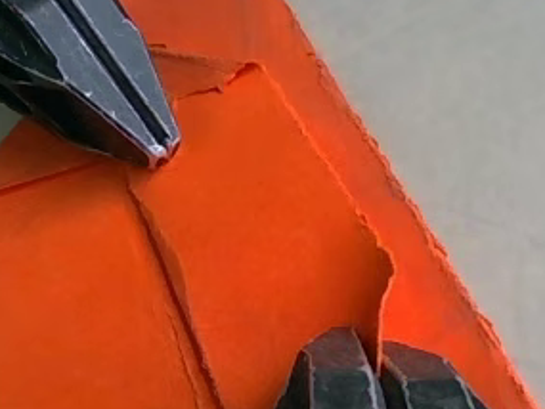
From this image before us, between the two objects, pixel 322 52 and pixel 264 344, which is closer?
pixel 264 344

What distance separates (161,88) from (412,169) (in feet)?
0.150

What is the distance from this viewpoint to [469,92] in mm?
138

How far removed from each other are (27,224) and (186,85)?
0.040 m

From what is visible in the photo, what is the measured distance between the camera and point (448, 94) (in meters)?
0.138

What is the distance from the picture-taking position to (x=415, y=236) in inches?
4.76

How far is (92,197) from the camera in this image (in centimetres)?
13.6

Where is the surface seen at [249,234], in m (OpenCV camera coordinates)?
(-0.004, 0.005, 0.123)

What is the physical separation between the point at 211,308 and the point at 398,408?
4.6 centimetres

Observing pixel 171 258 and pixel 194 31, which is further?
pixel 194 31

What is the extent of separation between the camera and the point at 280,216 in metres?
0.124

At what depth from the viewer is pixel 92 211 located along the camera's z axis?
13.4 centimetres

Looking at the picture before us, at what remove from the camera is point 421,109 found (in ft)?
0.448

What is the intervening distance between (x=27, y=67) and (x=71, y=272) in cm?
3.4

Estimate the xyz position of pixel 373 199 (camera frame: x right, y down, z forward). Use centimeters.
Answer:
(1.7, -0.1, 12.6)

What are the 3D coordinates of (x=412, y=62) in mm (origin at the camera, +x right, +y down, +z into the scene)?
(27, -27, 144)

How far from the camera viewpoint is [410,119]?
136 mm

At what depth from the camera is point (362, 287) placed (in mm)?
109

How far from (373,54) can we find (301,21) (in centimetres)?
1.8
